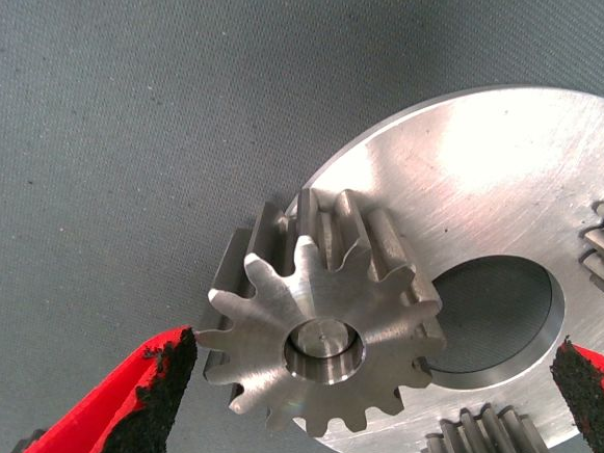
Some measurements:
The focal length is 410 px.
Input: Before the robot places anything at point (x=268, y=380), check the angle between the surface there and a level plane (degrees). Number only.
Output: 2
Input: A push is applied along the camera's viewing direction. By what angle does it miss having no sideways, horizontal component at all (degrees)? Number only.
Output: 23
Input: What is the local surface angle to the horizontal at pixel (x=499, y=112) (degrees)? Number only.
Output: 1
